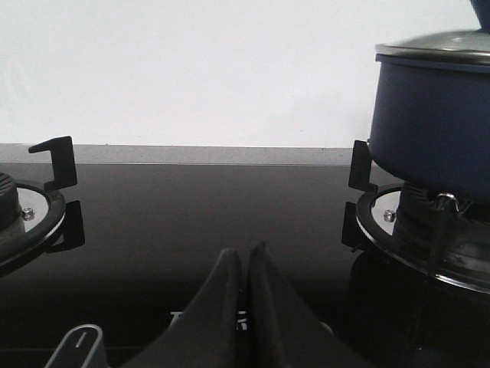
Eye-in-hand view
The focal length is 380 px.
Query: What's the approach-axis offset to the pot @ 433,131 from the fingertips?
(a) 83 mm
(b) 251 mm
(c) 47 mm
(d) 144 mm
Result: (d) 144 mm
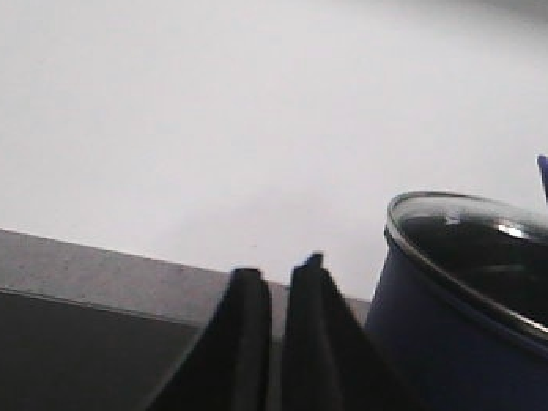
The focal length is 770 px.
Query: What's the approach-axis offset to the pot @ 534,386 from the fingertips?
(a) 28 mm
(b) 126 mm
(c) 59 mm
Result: (b) 126 mm
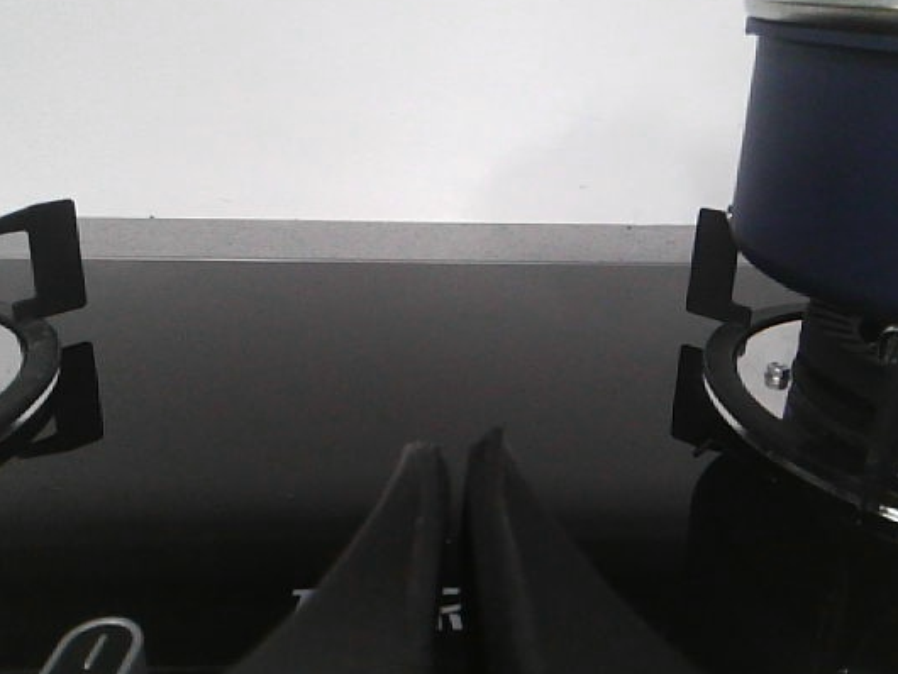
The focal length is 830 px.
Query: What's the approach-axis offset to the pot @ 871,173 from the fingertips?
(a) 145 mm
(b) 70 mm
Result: (a) 145 mm
